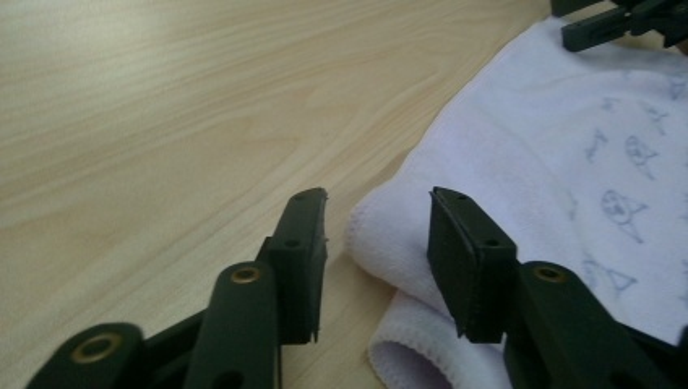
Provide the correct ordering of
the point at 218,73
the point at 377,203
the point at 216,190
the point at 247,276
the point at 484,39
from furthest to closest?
the point at 484,39
the point at 218,73
the point at 216,190
the point at 377,203
the point at 247,276

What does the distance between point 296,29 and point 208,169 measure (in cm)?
11.0

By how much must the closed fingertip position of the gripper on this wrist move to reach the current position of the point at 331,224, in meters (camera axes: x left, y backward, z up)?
(0.015, -0.031, -0.005)

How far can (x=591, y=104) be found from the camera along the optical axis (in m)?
0.227

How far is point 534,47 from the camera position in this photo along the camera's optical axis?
0.268 m

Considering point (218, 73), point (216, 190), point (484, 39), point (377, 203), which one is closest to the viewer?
point (377, 203)

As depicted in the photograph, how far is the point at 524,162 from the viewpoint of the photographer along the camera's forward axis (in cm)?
17.3

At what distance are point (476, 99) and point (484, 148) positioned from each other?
0.154 feet

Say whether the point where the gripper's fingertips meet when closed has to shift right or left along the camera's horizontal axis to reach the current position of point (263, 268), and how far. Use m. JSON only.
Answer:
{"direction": "left", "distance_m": 0.026}

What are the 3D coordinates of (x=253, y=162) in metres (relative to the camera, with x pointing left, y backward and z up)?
(0.038, -0.150, 0.014)

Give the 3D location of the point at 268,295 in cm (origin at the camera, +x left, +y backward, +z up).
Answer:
(1.4, -6.3, -1.8)

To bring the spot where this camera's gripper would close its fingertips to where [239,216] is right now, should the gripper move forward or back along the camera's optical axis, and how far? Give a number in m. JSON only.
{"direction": "forward", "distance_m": 0.022}

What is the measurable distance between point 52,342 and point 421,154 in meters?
0.149

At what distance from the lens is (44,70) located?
145 mm

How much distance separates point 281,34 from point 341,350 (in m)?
0.168

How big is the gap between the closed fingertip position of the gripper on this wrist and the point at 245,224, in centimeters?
5.2

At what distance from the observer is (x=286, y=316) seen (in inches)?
2.96

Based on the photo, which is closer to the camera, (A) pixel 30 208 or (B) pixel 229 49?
(A) pixel 30 208

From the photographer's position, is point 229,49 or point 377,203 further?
point 229,49

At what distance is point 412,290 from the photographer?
0.325 ft

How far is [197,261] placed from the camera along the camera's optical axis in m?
0.123

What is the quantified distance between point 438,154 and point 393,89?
0.058 metres

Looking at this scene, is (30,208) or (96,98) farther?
(96,98)

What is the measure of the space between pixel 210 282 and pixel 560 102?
0.232 metres

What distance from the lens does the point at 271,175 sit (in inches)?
5.88

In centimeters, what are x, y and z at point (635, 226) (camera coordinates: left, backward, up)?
(-15.2, -18.3, -1.6)

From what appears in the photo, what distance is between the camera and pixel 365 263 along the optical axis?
10.7 centimetres
